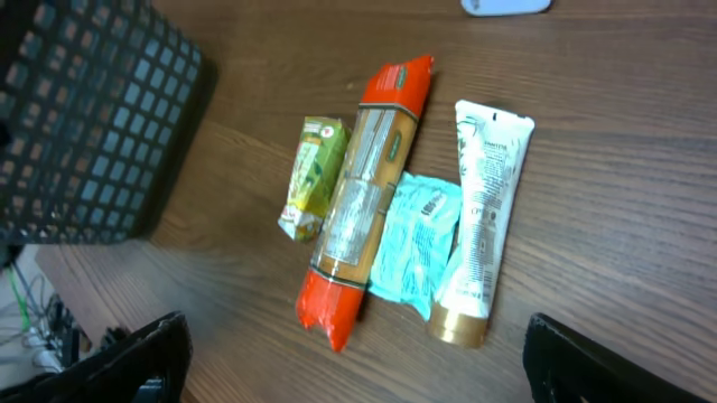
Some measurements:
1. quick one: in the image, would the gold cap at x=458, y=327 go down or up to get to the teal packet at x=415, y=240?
Up.
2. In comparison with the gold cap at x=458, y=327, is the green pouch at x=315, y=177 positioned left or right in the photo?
Left.
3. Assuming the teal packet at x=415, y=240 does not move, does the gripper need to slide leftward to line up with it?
No.
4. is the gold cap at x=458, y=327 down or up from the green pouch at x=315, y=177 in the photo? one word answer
Down.
